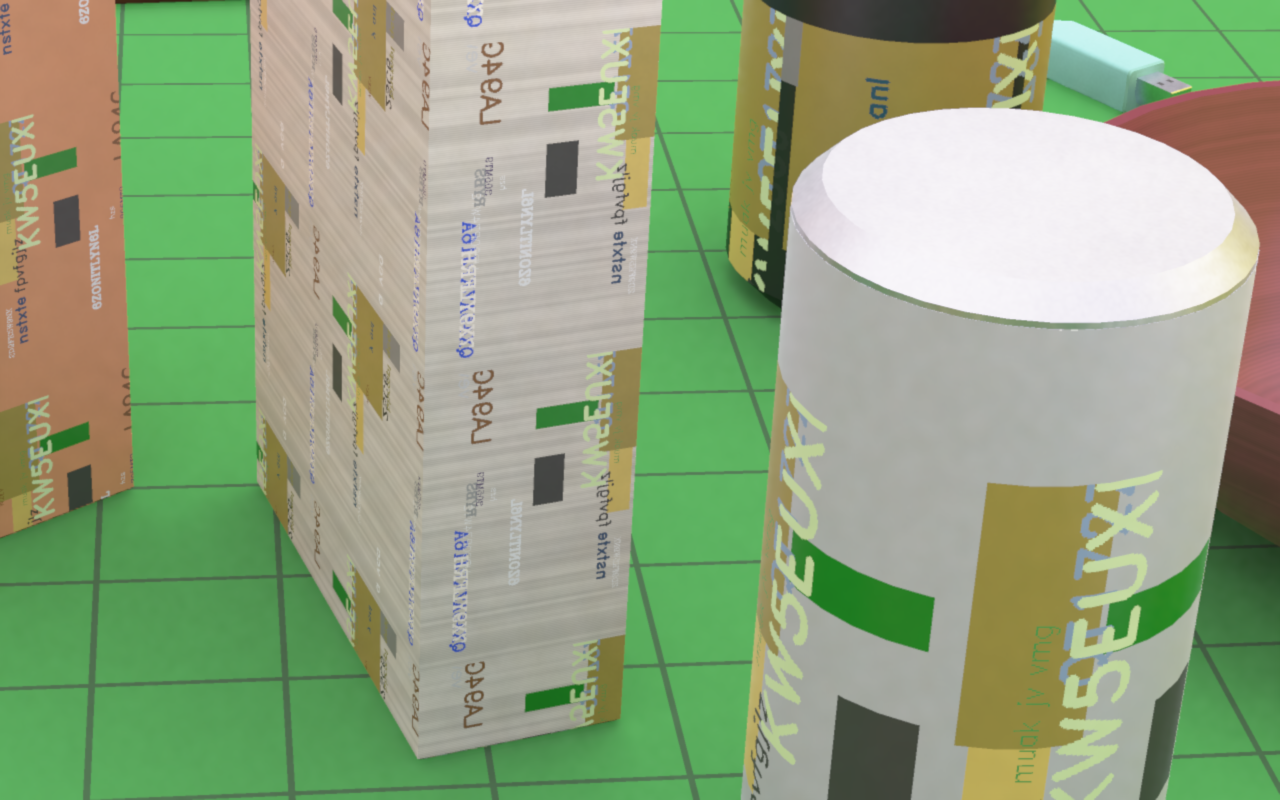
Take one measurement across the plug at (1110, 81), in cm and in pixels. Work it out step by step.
Real size ≈ 1.7 cm
Endpoints: (1102, 102), (1127, 45)
Size in pixels = √((1127 - 1102)² + (102 - 45)²) = 62 px
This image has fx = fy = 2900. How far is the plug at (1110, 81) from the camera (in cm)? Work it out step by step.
Depth = focal length × real size / size in pixels = 2900 × 1.7 / 62 = 79.5 cm
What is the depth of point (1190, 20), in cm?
81.1
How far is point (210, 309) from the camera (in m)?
0.628
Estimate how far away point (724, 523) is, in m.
0.561
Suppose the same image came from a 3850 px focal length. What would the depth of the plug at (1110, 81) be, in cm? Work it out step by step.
Depth = focal length × real size / size in pixels = 3850 × 1.7 / 62 = 105.6 cm
